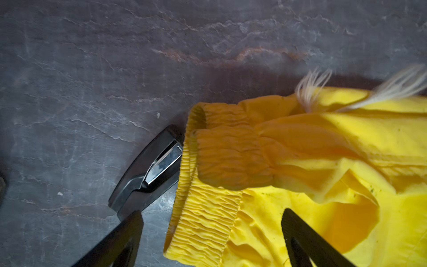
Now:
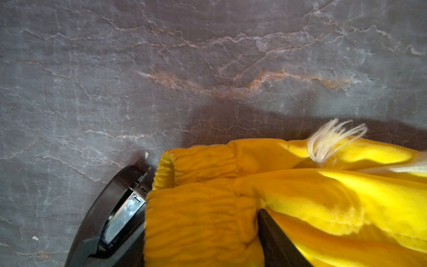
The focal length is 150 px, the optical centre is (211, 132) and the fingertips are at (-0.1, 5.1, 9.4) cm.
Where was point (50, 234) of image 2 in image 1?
[73, 189]
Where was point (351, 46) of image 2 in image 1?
[306, 29]
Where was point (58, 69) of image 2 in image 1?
[88, 48]
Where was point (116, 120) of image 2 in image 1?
[134, 87]
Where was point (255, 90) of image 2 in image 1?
[241, 61]
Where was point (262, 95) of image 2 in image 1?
[246, 65]
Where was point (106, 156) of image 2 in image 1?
[125, 117]
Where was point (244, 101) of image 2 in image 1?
[233, 69]
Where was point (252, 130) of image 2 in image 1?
[239, 92]
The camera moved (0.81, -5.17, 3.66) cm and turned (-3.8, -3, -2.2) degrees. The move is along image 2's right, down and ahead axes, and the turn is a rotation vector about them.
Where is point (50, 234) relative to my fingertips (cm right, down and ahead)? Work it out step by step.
In image 1: (73, 189)
Lens distortion: small
Corrected for the turn = (73, 189) rotated by (3.8, 3, 2.2) degrees = (88, 171)
Disparity in y = 171 - 234 = -63 px
Pixels from centre = 171 - 132 = 39 px
Depth = (focal length · move down - pixels from centre · move ahead) / disparity = (150 · (-5.17) - 39 · 3.66) / (-63) = (-775.5 - 142.74) / (-63) = -918.24 / (-63) = 14.6 cm
Right of the camera ≈ -15.7 cm
Down from the camera ≈ 9.3 cm
Offset = (right, down, depth) - fingertips = (-15.7, 9.3, 14.6) - (-0.1, 5.1, 9.4) = (-15.6, 4.2, 5.2) cm
Between the fingers? no
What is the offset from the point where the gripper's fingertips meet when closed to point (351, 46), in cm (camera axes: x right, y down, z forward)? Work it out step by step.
In image 1: (306, 29)
Lens distortion: small, but non-square pixels can throw off triangulation
Depth ≈ 12.1 cm
Right of the camera ≈ 11.2 cm
Down from the camera ≈ -6.5 cm
Offset = (right, down, depth) - fingertips = (11.2, -6.5, 12.1) - (-0.1, 5.1, 9.4) = (11.3, -11.6, 2.7) cm
Between the fingers? no
